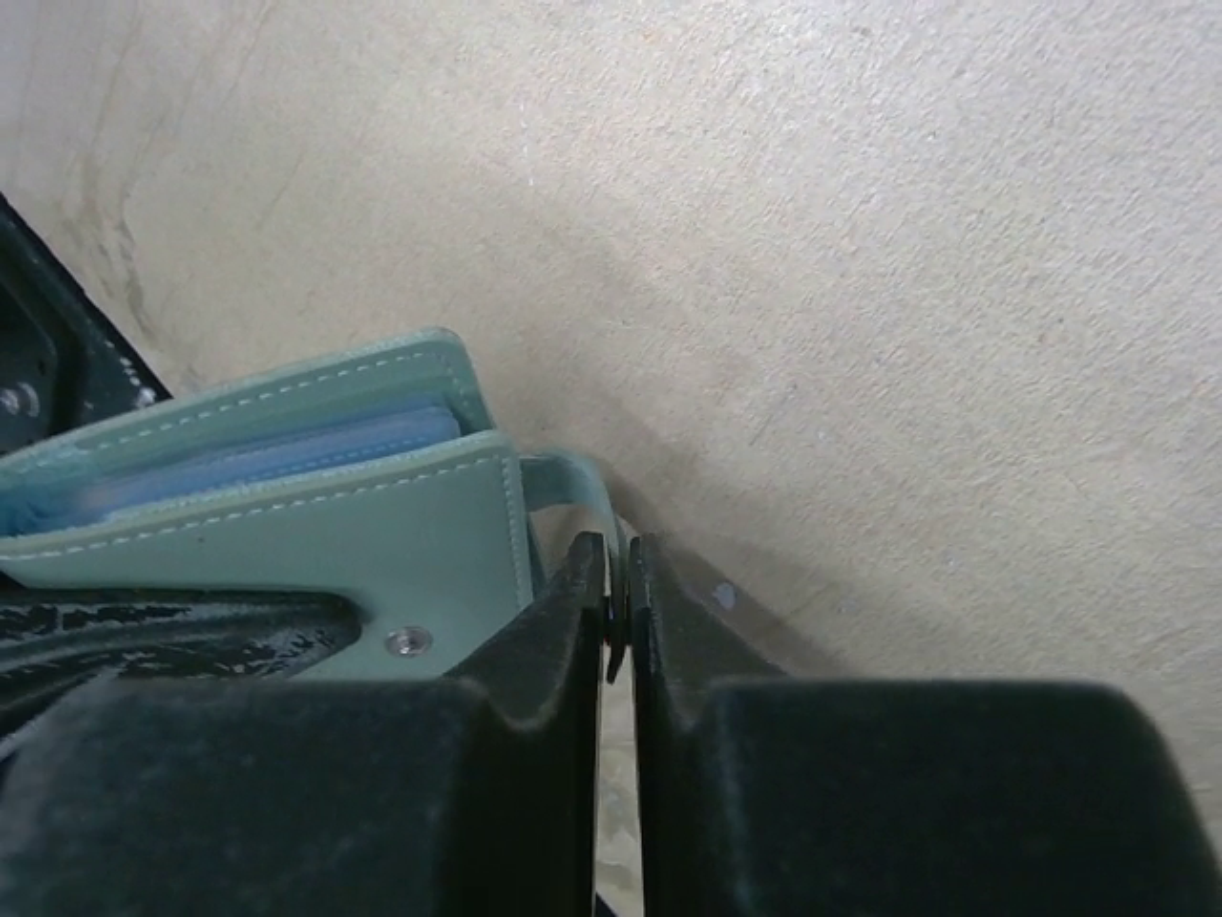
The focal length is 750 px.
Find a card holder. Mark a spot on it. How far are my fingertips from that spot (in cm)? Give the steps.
Where the fingertips would meet: at (617, 548), depth ≈ 15.0 cm
Card holder: at (417, 533), depth ≈ 12.4 cm
Ahead = object depth - fingertip depth = 12.4 - 15.0 = -2.6 cm
Right of the fingertips ≈ -3.3 cm
Down from the fingertips ≈ -0.5 cm
Distance = √(ahead² + right² + down²) = √((-2.6)² + (-3.3)² + (-0.5)²) = 4.2 cm
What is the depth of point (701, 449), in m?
0.151
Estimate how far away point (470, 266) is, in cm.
17.2
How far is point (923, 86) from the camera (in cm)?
11.5
